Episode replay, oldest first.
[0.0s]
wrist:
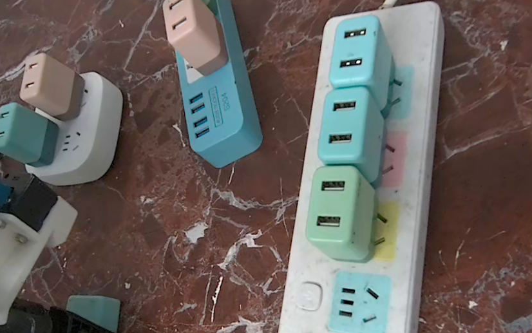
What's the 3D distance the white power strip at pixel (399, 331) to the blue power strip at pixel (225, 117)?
approx. 193 mm
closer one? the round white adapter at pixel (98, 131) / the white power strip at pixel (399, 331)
the white power strip
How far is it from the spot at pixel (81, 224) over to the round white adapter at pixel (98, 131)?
approx. 86 mm
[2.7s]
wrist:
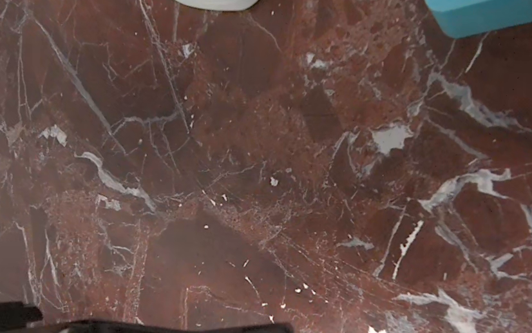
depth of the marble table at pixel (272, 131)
approx. 285 mm
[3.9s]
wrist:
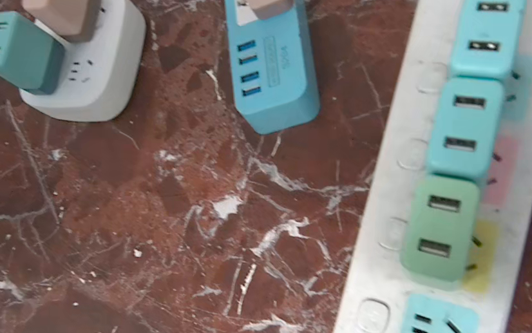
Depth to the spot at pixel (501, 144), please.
approx. 223 mm
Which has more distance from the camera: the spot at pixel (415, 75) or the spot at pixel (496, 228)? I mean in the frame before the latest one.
the spot at pixel (415, 75)
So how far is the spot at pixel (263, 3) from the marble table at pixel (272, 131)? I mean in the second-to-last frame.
approx. 80 mm
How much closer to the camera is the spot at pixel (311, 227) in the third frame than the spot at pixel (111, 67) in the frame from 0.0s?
201 mm
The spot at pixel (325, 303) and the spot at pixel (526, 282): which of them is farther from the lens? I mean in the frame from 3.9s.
the spot at pixel (325, 303)
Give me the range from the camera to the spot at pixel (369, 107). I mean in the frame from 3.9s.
approx. 289 mm
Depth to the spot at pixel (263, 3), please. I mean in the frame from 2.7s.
approx. 299 mm
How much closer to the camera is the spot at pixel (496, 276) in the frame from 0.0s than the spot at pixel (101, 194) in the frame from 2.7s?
144 mm
